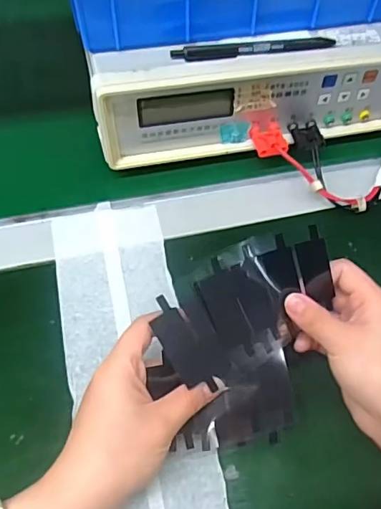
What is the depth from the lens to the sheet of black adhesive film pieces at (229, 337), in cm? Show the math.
Opposite edges: (242, 241), (242, 444)
Actual size across the view ~ 13.4 cm
Size in pixels = 444 - 241 = 203 px
Focal length ~ 500 px
Depth = focal length * actual size / size in pixels = 500 * 13.4 / 203 = 33.0 cm
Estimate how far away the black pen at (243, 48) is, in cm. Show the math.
Opposite edges: (169, 55), (336, 42)
Actual size across the view ~ 13.7 cm
Size in pixels = sqrt((336 - 169)**2 + (55 - 42)**2) = 168 px
Depth = focal length * actual size / size in pixels = 500 * 13.7 / 168 = 40.8 cm
